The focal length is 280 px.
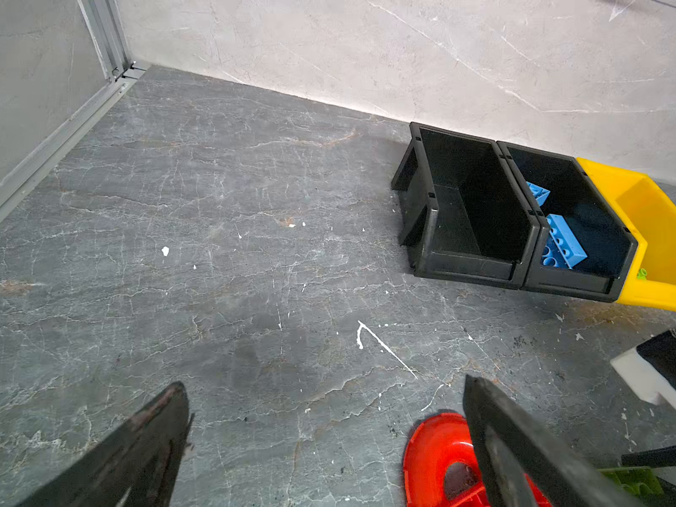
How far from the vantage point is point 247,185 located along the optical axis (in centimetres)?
34.7

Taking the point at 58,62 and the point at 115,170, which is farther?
the point at 58,62

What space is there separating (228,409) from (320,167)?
290 mm

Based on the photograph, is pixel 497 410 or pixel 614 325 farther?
pixel 614 325

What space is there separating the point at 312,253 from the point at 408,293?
0.112m

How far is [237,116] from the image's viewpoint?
41.6 cm

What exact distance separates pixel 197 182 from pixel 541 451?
0.361 meters

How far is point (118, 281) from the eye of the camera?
25.1 cm

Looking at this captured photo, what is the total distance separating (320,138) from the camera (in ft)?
1.408

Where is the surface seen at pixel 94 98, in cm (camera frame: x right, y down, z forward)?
(-39.2, -23.3, 43.4)

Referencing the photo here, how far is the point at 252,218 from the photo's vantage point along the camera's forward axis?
321mm

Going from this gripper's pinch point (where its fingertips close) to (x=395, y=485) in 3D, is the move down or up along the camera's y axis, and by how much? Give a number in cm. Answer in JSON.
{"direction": "down", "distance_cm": 11.4}

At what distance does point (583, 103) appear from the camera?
1.694 ft

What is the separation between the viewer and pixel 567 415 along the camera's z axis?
277 mm

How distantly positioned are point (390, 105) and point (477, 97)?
0.156 meters

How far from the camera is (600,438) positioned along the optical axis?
27.3 cm

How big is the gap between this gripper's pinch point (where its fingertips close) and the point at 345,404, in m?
0.160

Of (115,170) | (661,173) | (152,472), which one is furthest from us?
(661,173)

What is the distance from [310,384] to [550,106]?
612mm

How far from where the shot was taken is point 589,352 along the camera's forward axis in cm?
32.2

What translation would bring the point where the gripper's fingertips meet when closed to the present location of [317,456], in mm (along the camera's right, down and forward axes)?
(-13, 94, 120)

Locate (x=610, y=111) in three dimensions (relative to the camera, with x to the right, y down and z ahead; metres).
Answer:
(0.503, -0.246, 0.526)

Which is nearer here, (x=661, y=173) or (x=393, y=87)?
(x=393, y=87)

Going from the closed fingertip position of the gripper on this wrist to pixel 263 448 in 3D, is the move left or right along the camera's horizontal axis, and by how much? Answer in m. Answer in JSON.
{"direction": "left", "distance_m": 0.052}

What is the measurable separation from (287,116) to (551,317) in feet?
1.438

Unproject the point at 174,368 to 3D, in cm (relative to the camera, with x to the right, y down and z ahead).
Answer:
(-13.1, 8.5, 22.6)

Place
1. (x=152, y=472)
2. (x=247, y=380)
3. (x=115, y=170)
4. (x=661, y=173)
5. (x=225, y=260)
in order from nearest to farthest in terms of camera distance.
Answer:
1. (x=152, y=472)
2. (x=247, y=380)
3. (x=225, y=260)
4. (x=115, y=170)
5. (x=661, y=173)
